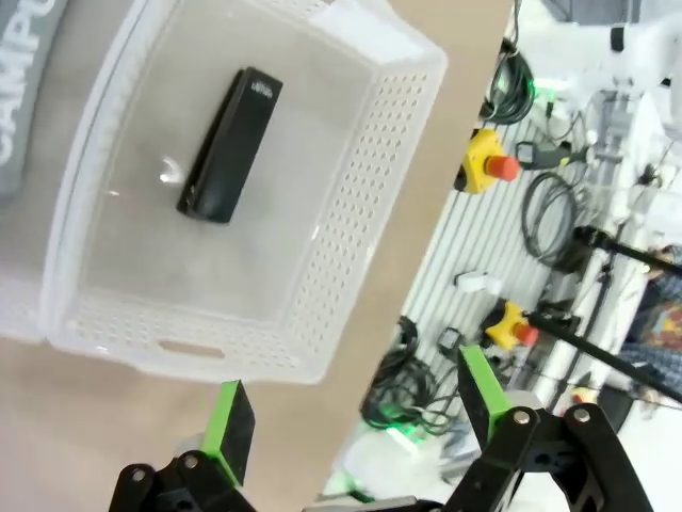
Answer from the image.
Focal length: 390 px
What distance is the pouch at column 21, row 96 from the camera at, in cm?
18.8 centimeters

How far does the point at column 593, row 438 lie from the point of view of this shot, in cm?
8.0 centimeters

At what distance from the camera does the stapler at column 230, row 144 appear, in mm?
262 millimeters

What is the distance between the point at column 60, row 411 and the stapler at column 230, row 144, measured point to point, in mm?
269 millimeters

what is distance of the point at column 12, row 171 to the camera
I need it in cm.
20.0 centimeters

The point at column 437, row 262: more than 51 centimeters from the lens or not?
yes

